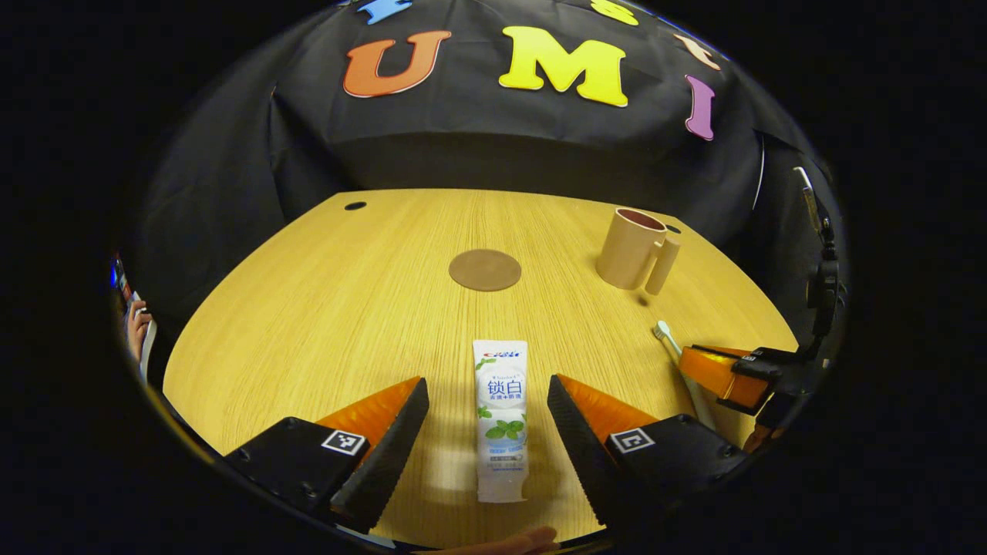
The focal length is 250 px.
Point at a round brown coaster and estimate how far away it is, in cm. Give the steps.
Position in the image: (485, 270)
Opposite edges: (448, 270), (521, 270)
Size in pixels = 521 - 448 = 73 px
Actual size ~ 9.2 cm
Depth = focal length * actual size / size in pixels = 250 * 9.2 / 73 = 31.5 cm
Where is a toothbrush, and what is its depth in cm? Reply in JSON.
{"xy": [669, 343], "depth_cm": 21.6}
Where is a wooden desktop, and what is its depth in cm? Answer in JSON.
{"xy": [347, 308], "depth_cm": 23.2}
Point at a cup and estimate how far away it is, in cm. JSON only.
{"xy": [631, 248], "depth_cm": 25.4}
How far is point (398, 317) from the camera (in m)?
0.231
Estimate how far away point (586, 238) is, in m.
0.403
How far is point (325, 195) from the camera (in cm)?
55.2
